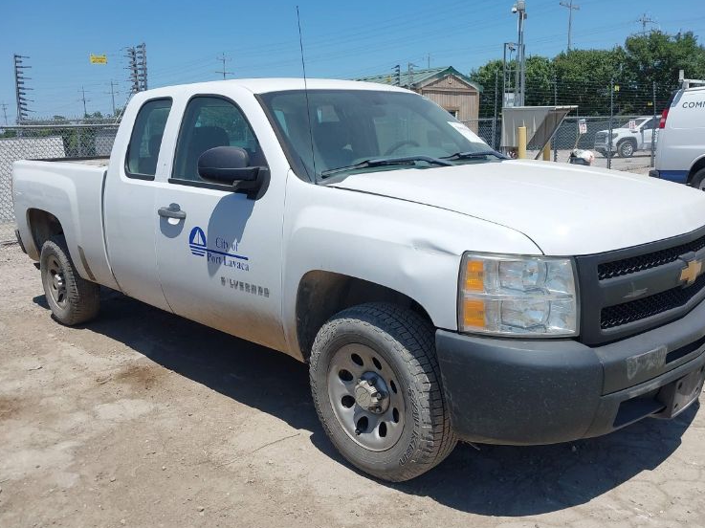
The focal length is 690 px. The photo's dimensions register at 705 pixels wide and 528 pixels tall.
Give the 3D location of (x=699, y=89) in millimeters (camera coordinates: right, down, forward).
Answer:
(5842, -2935, 11597)

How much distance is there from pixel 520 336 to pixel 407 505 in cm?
104

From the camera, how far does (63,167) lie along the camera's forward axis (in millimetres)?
5481

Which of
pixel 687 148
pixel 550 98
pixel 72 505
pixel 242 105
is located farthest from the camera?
pixel 550 98

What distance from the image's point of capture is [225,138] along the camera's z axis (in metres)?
4.20

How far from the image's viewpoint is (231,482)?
343 centimetres

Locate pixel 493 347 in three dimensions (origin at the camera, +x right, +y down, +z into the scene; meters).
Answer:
(0.56, 0.33, 2.73)

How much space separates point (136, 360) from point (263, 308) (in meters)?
1.97

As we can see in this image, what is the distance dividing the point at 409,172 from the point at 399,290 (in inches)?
34.7

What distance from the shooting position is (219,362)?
203 inches

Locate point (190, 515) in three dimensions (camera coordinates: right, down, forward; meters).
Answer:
(-0.75, 1.17, 3.16)

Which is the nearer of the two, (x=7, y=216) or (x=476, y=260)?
(x=476, y=260)

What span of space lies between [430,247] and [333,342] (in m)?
0.78

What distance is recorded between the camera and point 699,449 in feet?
11.9

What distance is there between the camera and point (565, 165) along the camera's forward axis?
14.0 feet

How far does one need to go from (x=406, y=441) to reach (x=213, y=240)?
1653 mm

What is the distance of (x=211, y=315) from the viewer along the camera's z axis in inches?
166

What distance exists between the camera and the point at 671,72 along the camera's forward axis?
46.3m

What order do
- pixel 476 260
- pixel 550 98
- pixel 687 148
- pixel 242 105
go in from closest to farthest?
pixel 476 260 < pixel 242 105 < pixel 687 148 < pixel 550 98

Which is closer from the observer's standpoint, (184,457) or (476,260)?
(476,260)

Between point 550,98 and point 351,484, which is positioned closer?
point 351,484

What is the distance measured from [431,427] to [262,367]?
2.24m

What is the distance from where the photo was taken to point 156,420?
4188 mm
